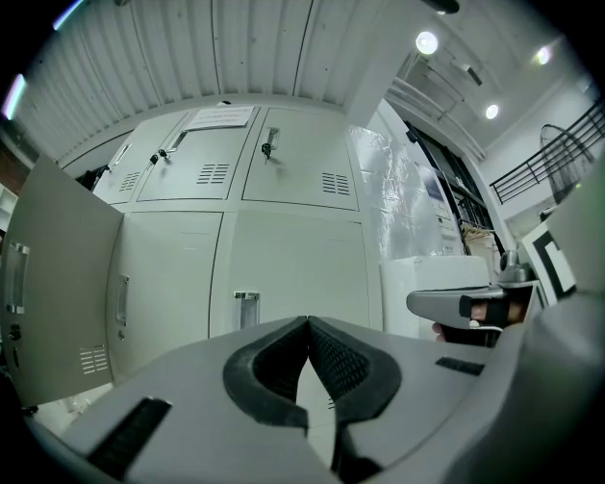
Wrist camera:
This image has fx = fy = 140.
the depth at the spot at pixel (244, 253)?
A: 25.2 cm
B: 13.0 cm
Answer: A
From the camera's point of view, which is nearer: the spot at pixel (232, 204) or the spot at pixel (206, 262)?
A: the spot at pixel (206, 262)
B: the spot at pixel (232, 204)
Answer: A
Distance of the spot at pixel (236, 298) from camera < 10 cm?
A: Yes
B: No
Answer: B
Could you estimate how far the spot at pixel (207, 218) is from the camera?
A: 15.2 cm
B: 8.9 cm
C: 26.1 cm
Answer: C
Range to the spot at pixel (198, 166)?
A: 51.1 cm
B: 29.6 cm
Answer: B
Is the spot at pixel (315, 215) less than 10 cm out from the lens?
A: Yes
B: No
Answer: B
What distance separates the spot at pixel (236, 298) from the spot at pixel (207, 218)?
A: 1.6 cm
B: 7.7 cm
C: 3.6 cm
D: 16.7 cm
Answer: D
